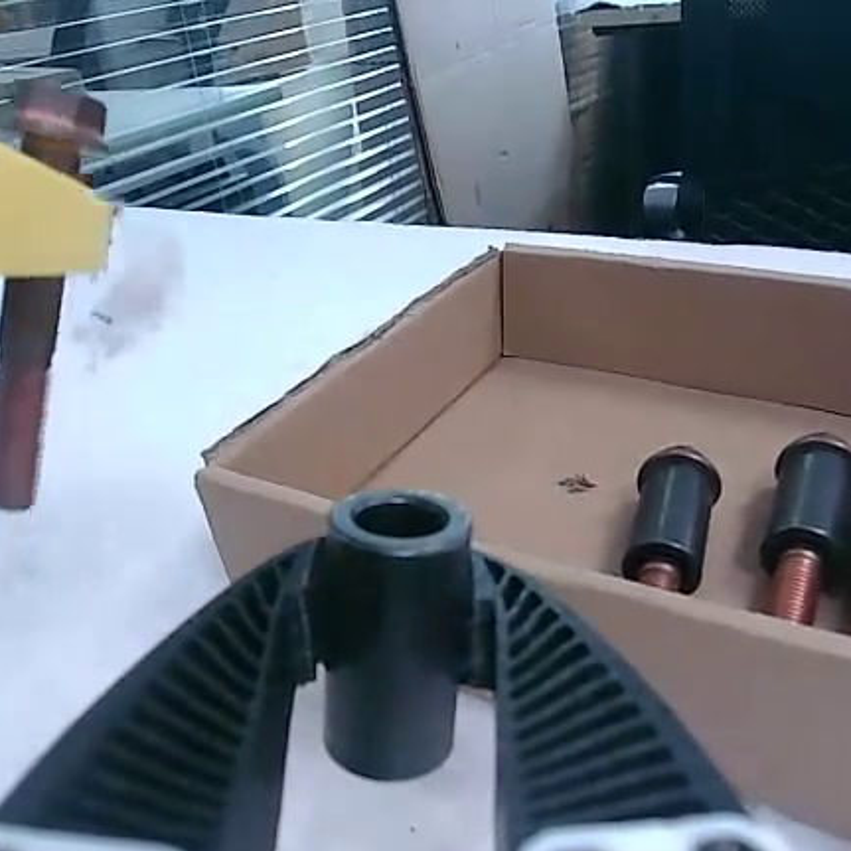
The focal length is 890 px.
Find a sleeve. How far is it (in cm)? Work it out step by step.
Pixel: (393, 674)
Opposite edges: (390, 492), (390, 780)
Size in the image = 780 - 492 = 288 px
Actual size: about 4.0 cm
Depth = focal length * actual size / size in the image = 890 * 4.0 / 288 = 12.4 cm
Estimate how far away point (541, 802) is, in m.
0.08
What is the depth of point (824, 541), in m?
0.20
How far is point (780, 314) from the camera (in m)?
0.26
